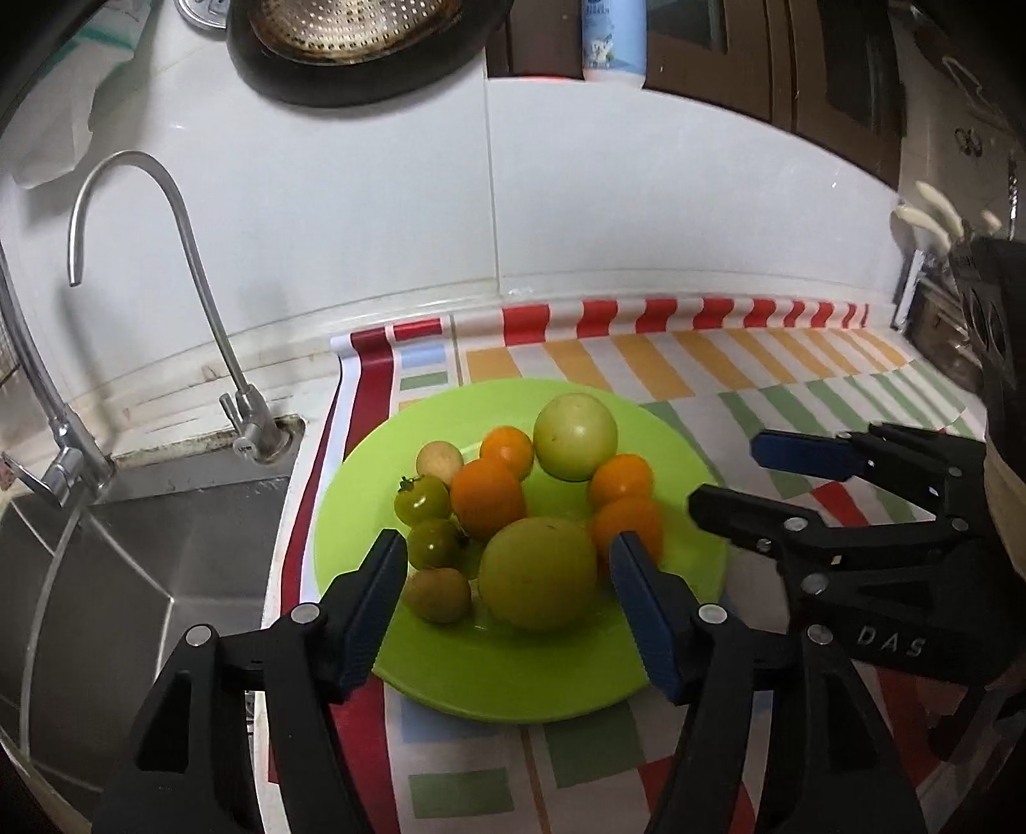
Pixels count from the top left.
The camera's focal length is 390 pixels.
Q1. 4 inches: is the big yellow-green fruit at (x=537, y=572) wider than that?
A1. no

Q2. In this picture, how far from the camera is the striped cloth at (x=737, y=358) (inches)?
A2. Around 13.3 inches.

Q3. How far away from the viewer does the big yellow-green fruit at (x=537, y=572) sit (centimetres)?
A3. Estimated at 13.8 centimetres.

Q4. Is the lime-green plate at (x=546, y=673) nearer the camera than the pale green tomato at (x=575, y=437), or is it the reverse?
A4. I'd say the lime-green plate.

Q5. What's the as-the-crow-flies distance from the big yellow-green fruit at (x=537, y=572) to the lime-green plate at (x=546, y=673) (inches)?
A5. Looks like 1.8 inches.

